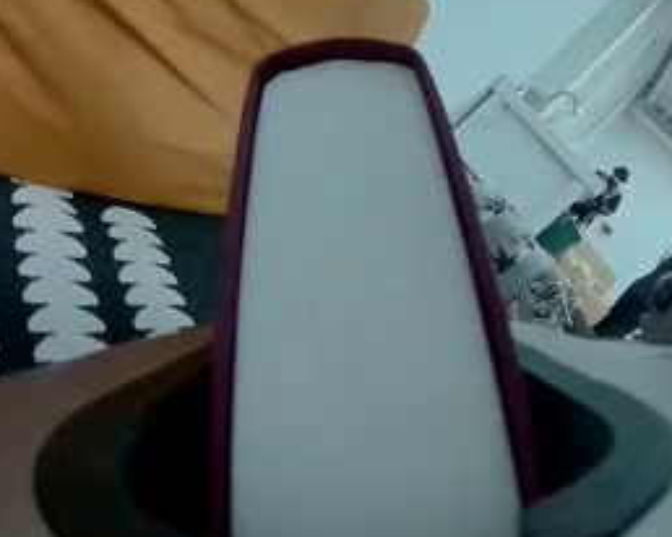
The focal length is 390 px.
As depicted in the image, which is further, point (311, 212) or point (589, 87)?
point (589, 87)

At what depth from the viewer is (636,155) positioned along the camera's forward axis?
14.170ft

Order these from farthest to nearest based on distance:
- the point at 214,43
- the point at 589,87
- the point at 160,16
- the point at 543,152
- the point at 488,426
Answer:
the point at 589,87
the point at 543,152
the point at 214,43
the point at 160,16
the point at 488,426

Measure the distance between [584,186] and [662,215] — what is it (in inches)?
185.70

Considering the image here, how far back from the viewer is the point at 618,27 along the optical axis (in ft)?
6.629

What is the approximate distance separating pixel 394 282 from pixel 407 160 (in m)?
0.031

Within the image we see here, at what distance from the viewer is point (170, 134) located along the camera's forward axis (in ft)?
0.881

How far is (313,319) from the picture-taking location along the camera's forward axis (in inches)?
3.44

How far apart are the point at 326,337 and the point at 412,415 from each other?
23 mm

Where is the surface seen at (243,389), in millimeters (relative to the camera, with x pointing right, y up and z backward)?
(-19, -25, -84)

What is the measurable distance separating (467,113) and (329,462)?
4.568 ft

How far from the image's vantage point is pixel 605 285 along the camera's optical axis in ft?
9.030

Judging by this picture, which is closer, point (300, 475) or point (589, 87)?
point (300, 475)

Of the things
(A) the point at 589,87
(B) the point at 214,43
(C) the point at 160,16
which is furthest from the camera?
(A) the point at 589,87

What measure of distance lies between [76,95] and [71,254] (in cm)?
10.1

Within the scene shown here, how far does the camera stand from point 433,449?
3.03 inches

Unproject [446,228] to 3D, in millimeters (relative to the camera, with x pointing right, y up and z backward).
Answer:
(26, 9, -90)

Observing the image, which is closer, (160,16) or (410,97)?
(410,97)

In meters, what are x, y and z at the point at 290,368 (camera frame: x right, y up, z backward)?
(-0.009, -0.021, -0.084)

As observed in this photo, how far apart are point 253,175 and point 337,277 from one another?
0.111ft

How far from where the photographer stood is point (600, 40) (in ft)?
6.579

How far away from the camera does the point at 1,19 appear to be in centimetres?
15.2

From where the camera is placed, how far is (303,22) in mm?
295
